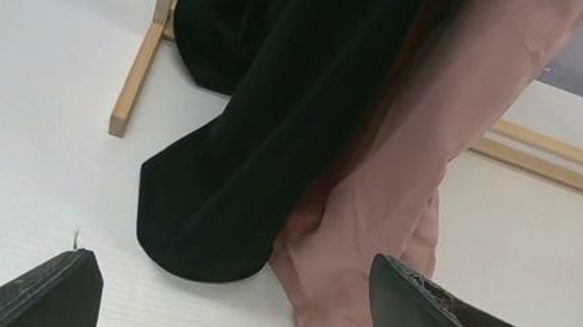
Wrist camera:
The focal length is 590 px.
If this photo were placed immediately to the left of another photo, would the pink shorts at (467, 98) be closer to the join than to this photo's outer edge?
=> yes
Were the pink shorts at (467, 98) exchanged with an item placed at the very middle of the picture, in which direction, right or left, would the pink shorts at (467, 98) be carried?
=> left
